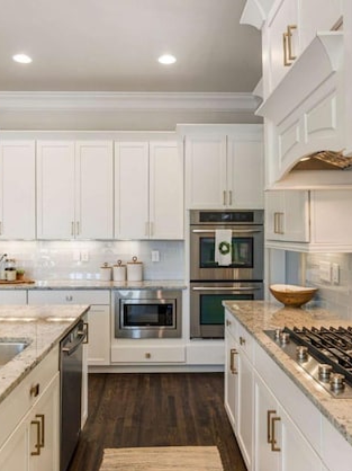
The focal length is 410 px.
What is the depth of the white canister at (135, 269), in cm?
444.5
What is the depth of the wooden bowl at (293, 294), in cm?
276.4
